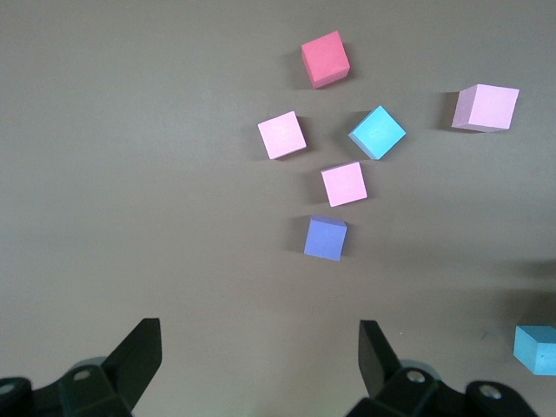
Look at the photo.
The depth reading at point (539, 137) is 0.571 m.
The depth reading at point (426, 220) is 0.608 m.
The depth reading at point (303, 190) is 0.618 m.
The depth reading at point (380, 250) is 0.624 m.
